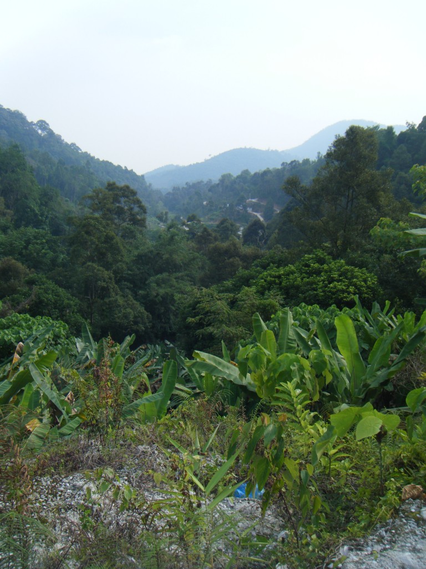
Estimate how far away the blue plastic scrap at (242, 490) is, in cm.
250.6
